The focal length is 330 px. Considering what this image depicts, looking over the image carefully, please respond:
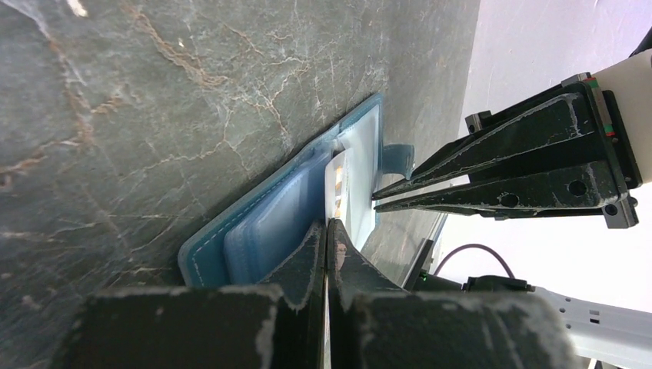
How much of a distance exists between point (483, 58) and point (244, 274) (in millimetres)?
623

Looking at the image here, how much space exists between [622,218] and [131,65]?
21.0 cm

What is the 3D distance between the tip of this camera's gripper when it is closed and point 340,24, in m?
0.093

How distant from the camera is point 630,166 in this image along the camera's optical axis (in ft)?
0.521

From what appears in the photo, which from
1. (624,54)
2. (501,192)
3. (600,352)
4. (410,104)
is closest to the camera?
(501,192)

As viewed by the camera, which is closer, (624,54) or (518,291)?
(518,291)

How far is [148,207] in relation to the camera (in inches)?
3.35

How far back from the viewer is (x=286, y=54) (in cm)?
12.2

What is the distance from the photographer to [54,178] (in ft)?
0.214

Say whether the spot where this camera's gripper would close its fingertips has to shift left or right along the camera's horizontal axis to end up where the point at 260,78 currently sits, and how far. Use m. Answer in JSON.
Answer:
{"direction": "left", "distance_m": 0.022}

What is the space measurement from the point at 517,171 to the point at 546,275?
0.647 metres

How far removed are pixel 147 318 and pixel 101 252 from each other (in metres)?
0.057

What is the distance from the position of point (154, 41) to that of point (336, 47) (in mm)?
93

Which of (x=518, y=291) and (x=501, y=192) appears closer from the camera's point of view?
(x=501, y=192)

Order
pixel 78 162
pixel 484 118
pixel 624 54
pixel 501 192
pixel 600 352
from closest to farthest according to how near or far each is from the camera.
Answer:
pixel 78 162, pixel 501 192, pixel 484 118, pixel 600 352, pixel 624 54

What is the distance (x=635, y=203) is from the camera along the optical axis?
166 millimetres

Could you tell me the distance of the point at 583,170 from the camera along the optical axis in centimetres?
15.7

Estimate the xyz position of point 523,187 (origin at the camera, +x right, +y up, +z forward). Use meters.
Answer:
(0.103, -0.001, 0.178)

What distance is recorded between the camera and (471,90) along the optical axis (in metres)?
0.621

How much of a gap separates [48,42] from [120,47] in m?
0.013

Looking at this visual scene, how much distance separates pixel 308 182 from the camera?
0.456ft

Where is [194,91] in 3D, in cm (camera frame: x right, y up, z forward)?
(-3.7, 2.6, 9.0)

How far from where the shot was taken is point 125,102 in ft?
0.245

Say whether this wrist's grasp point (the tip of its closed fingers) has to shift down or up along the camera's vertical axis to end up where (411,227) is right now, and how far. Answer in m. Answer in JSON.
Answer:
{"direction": "down", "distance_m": 0.033}

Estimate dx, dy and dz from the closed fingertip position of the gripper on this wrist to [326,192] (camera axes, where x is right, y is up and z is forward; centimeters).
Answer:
(0.0, 1.5, 0.2)

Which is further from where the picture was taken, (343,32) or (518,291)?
(518,291)

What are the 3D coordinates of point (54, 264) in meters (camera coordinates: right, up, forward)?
(-0.058, -0.017, 0.069)
